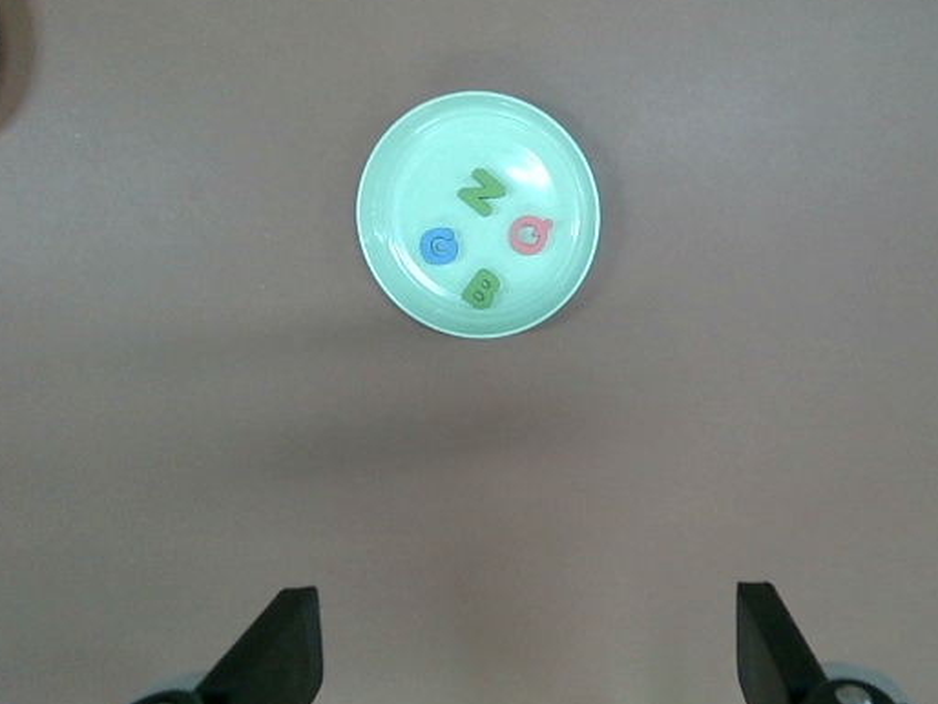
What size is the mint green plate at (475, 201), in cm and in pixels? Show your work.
Real size ≈ 19.8 cm
Edges: (479, 93), (479, 338)
Apparent size = 338 − 93 = 245 px
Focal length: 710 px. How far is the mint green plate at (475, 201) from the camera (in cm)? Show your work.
Distance from the camera = focal length × real size / apparent size = 710 × 19.8 / 245 = 57.4 cm
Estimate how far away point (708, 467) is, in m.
0.641
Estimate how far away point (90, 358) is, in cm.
62.6
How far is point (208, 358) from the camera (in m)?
0.625
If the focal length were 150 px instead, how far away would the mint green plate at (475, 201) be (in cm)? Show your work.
Distance from the camera = focal length × real size / apparent size = 150 × 19.8 / 245 = 12.1 cm
